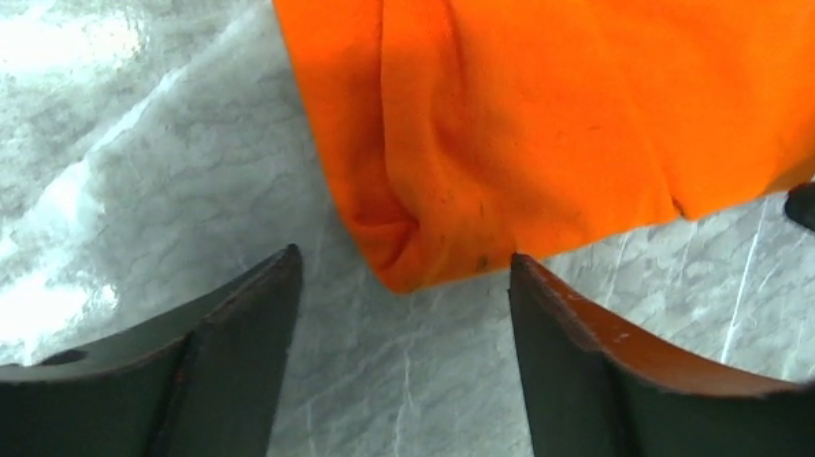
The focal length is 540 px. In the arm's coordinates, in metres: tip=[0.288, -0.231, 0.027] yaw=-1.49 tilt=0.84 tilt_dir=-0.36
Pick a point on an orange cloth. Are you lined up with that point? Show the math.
Orange cloth: at (549, 59)
Spot straight below the gripper: (391, 256)
Gap right in the image ≈ 0.044 m
Gap up in the image ≈ 0.058 m
Image right, in the arm's axes = (cos(yaw), sin(yaw)) = (cos(-1.49), sin(-1.49)) = (0.081, -0.997)
Image up, in the arm's axes = (-sin(yaw), cos(yaw)) = (0.997, 0.081)
Move = gap right · image right + gap up · image up = 0.044 · (0.081, -0.997) + 0.058 · (0.997, 0.081) = (0.061, -0.039) m
New position = tip + move = (0.288, -0.231) + (0.061, -0.039) = (0.349, -0.270) m
Distance to move = √(0.061² + (-0.039)²) = 0.072 m
Lined up (within 0.02 m)? 0.072 ≥ 0.02, so no
